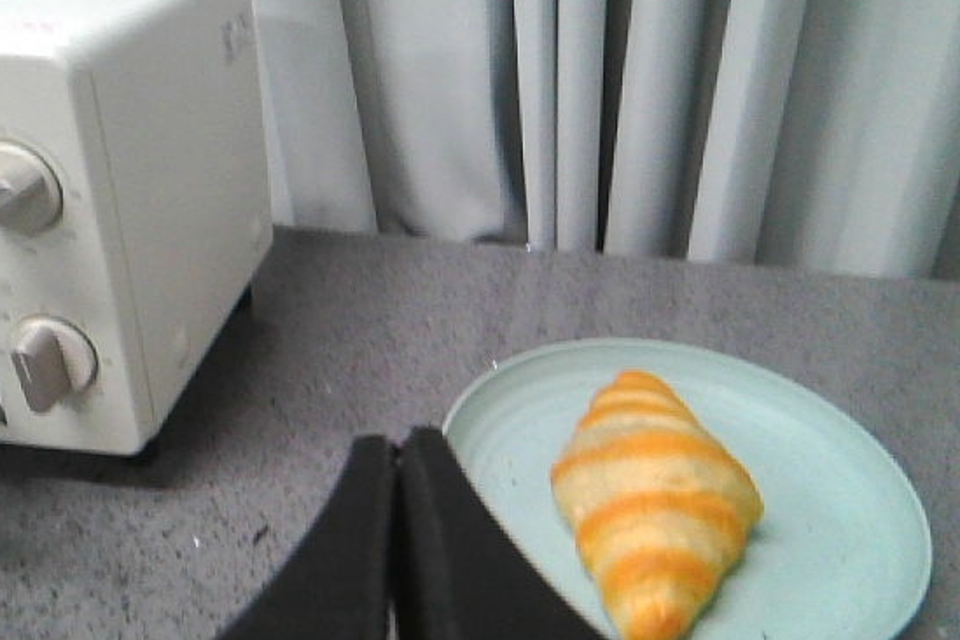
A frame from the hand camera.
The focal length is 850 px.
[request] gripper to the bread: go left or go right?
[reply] right
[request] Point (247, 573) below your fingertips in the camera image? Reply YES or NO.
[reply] YES
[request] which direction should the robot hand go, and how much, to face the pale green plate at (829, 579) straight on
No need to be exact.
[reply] 7 inches to the right / 7 inches down
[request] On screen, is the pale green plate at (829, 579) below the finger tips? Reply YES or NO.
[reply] YES
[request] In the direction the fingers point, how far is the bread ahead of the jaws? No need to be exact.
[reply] 7 inches
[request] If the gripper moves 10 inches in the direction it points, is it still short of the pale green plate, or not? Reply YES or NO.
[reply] NO
